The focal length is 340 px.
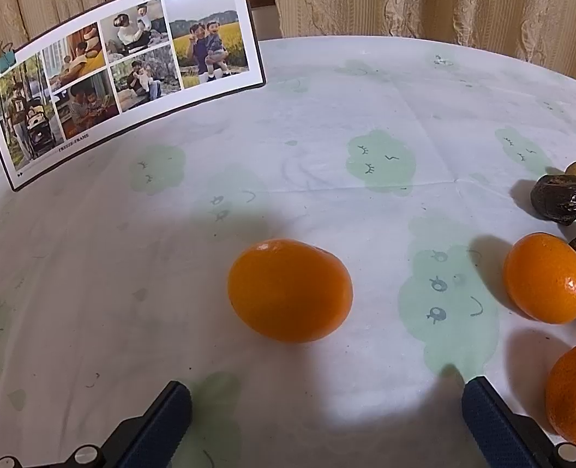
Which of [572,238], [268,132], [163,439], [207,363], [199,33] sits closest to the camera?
[163,439]

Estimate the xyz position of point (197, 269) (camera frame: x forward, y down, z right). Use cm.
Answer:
(15.5, 1.6, -4.3)

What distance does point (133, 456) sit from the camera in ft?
0.213

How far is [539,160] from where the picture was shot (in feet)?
0.649

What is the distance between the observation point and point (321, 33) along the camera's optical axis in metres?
0.582

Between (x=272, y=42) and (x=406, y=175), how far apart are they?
0.958 feet

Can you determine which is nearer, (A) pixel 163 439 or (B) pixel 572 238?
(A) pixel 163 439

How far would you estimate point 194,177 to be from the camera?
0.696ft

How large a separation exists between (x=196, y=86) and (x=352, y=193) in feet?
0.715

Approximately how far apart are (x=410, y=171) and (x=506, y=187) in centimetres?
6.3

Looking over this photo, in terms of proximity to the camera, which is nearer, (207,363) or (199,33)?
(207,363)

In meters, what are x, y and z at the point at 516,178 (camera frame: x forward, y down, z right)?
(0.183, -0.043, 0.148)

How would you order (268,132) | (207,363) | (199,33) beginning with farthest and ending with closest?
(199,33) > (268,132) > (207,363)

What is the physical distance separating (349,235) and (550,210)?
0.116 m

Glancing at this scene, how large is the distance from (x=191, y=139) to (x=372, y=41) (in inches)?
10.67

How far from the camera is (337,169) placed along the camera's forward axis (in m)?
0.198

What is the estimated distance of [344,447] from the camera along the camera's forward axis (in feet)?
0.299

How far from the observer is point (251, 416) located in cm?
10.3

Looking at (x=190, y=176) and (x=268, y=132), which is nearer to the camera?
(x=190, y=176)

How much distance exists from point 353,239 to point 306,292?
6.0 centimetres

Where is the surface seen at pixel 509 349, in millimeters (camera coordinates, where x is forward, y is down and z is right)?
(106, 43, 87)

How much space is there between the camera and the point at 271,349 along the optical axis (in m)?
0.121

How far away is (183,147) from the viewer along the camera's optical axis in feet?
0.808
